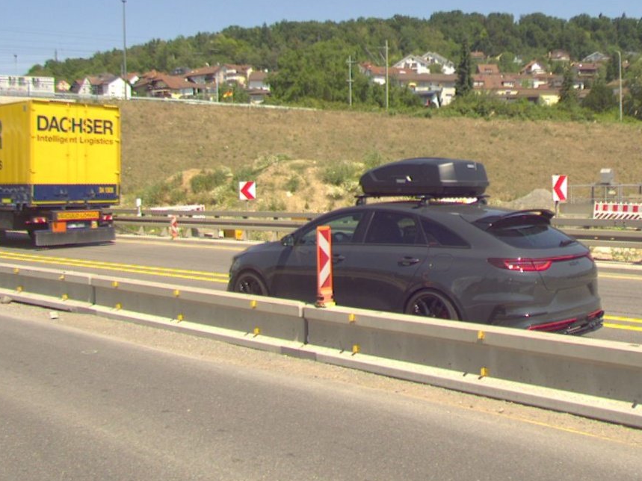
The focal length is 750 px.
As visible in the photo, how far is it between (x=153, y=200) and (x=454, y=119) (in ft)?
118

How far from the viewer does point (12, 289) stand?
37.9ft

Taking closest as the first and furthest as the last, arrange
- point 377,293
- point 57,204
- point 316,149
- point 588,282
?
point 588,282 → point 377,293 → point 57,204 → point 316,149

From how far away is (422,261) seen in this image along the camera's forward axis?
267 inches

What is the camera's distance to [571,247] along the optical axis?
603cm

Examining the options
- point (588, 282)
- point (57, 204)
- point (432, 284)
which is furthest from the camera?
point (57, 204)

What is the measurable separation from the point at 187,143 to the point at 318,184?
20459 millimetres

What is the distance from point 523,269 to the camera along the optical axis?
607 centimetres

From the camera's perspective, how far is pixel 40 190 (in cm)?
2014

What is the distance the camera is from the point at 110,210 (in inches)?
865

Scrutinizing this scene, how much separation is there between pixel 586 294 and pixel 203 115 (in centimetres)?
5861

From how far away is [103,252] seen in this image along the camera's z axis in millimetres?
21111

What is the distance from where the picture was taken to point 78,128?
2114cm

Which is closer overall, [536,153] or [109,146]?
[109,146]

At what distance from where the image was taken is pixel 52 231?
2409 centimetres

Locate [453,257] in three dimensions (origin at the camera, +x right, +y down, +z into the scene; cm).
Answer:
(118, 15, 656)

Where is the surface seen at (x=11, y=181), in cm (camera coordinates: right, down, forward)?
(-840, -162, 2171)

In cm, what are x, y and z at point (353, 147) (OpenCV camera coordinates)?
(276, -752, 6179)

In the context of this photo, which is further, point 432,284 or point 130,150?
point 130,150

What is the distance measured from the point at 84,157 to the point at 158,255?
4.05 metres

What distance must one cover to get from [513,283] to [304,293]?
266 centimetres

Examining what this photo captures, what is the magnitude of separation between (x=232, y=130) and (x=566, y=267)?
56.2 metres

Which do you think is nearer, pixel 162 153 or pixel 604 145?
pixel 162 153
